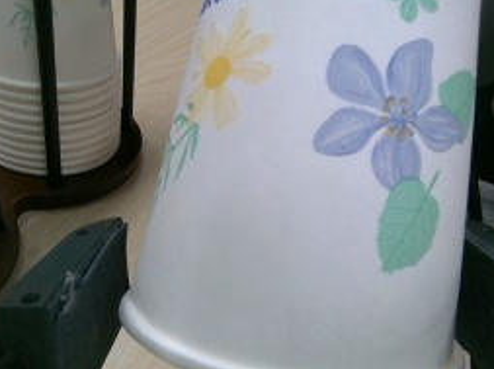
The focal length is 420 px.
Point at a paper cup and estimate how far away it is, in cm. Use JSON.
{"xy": [293, 295], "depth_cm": 6.3}
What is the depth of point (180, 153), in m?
0.07
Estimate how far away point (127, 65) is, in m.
0.23
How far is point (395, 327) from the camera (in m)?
0.07
